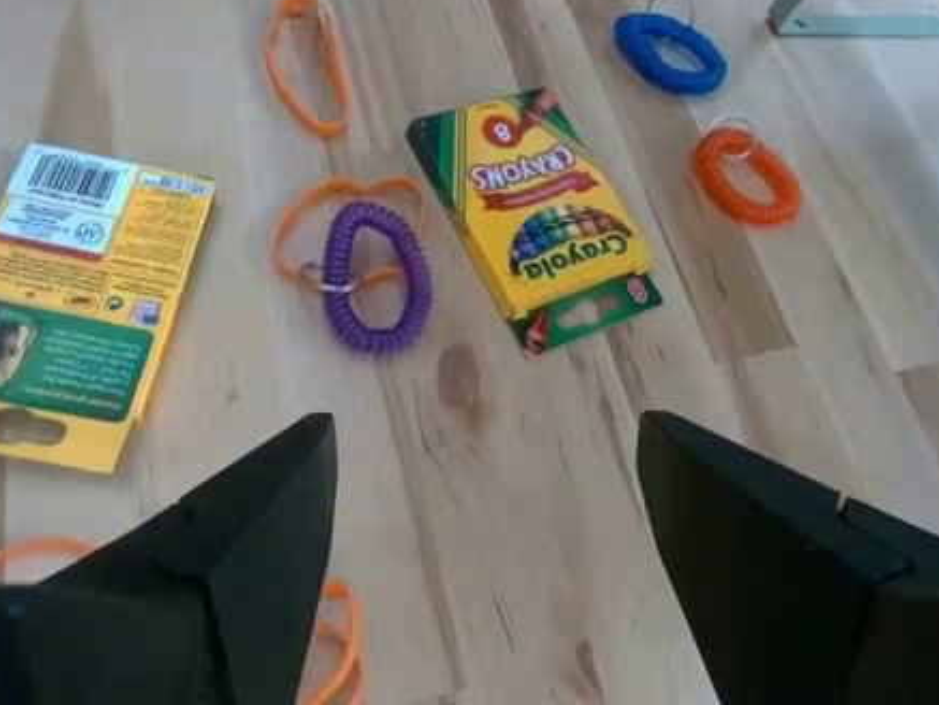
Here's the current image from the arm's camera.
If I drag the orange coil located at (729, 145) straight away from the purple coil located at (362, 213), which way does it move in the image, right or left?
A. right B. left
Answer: A
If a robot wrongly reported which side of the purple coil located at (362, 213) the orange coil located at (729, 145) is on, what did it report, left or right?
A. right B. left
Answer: B
